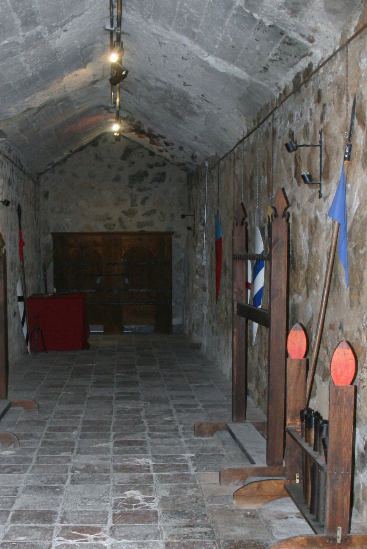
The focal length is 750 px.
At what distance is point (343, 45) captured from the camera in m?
3.99

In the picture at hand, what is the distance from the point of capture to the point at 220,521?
3.47m

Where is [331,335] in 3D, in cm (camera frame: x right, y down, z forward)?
(77, 33, 400)

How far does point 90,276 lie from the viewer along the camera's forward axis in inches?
469

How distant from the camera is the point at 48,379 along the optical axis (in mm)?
7389

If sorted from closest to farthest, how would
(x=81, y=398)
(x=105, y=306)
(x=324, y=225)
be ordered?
1. (x=324, y=225)
2. (x=81, y=398)
3. (x=105, y=306)

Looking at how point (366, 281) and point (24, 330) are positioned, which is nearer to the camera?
point (366, 281)

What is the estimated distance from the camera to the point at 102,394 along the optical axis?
661cm

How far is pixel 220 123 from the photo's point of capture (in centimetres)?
732

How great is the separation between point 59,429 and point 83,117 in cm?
512

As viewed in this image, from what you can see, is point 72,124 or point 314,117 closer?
point 314,117

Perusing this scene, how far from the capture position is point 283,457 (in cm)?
398

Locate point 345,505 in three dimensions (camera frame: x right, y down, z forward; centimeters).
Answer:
(64, 92, 295)

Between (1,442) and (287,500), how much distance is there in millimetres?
1944

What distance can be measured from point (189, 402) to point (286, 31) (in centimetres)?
300

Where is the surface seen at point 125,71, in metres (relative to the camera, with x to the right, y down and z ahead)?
(-0.56, -1.89, 7.27)

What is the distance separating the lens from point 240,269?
481 centimetres

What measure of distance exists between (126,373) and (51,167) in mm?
5034

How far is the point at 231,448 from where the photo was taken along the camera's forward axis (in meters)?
4.74

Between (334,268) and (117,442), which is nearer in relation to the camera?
(334,268)

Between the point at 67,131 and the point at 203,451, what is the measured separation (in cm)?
604

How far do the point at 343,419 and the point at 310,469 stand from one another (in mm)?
497

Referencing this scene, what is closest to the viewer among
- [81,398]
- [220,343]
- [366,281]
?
[366,281]
